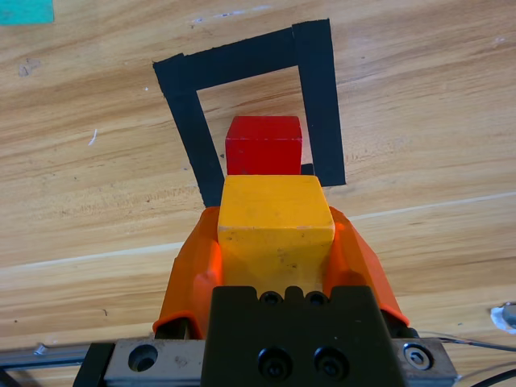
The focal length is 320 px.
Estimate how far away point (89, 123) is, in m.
0.21
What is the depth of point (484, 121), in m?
0.19
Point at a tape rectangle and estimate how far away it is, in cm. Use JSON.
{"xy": [314, 89], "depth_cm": 18.6}
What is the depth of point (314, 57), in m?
0.18
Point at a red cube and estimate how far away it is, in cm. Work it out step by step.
Position in the image: (264, 145)
Edges: (225, 145), (301, 145)
Size in the image = 301 - 225 = 76 px
Physical size ≈ 3.9 cm
Distance from the camera = focal length × physical size / size in the image = 320 × 3.9 / 76 = 16.4 cm
